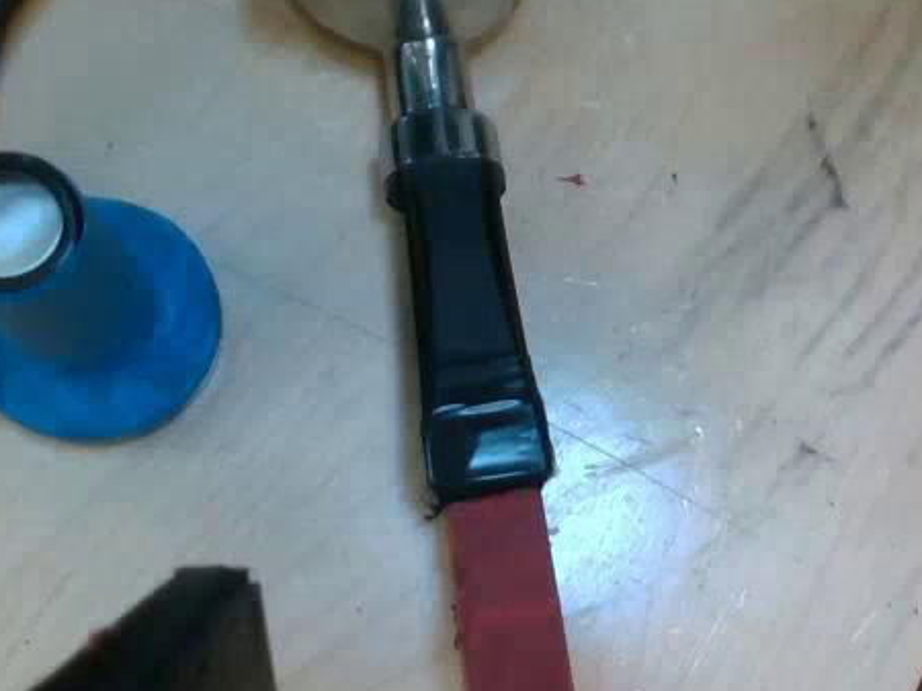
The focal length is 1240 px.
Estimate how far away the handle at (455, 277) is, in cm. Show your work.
True size ≈ 7.0 cm
Endpoints: (435, 159), (494, 492)
Apparent size = √((494 - 435)² + (492 - 159)²) = 338 px
Depth = focal length × true size / apparent size = 1240 × 7.0 / 338 = 25.7 cm
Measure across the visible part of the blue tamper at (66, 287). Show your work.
True size ≈ 4.7 cm
Endpoints: (7, 416), (107, 200)
Apparent size = √((107 - 7)² + (416 - 200)²) = 238 px
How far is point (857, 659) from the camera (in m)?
0.27
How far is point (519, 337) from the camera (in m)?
0.25
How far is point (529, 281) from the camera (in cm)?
28.0
